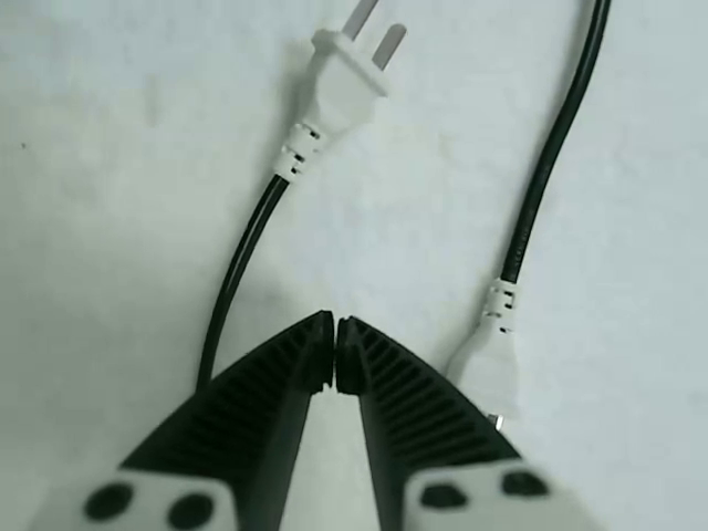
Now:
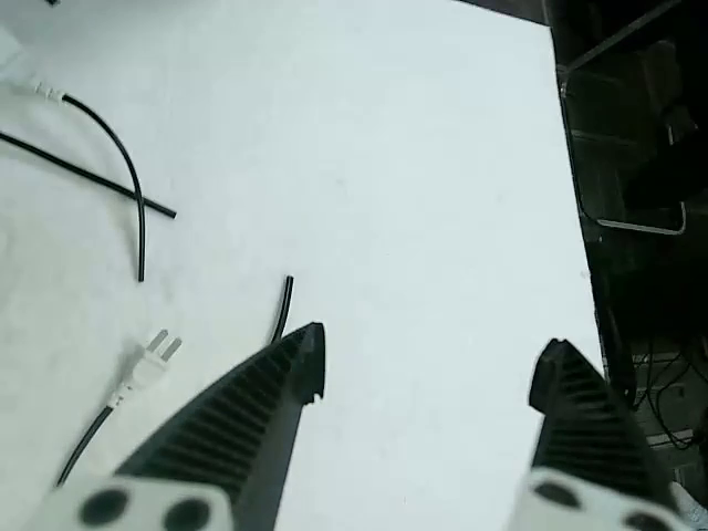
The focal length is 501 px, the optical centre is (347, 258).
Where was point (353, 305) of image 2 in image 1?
out of view
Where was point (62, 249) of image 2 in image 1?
out of view
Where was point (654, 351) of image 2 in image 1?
out of view
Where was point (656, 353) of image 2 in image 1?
out of view
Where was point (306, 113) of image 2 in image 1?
out of view
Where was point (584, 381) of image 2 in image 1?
on the gripper
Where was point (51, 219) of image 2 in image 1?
out of view
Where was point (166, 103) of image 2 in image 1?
out of view
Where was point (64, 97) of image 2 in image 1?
out of view
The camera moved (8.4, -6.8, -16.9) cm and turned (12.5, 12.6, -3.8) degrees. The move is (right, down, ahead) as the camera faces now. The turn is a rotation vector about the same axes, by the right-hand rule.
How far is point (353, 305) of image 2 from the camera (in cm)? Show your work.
Same point in image 1: out of view, so can't triangulate
Depth by eye ≈ 37.4 cm
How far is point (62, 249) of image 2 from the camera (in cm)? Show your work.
Same point in image 1: out of view, so can't triangulate
Depth by eye ≈ 31.2 cm
